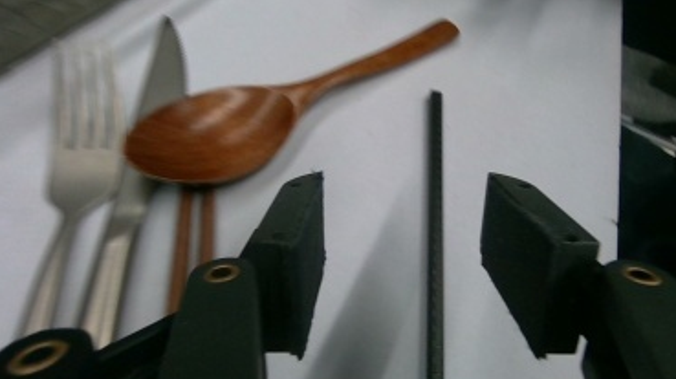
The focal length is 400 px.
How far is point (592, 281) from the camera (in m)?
0.069
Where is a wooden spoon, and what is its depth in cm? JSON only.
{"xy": [215, 134], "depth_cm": 14.6}
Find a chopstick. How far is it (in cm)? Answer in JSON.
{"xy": [182, 246], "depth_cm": 13.4}
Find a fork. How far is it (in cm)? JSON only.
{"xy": [88, 103], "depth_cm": 16.4}
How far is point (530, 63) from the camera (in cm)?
23.6
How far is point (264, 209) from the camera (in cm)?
15.1
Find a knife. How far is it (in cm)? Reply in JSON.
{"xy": [165, 77], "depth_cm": 17.7}
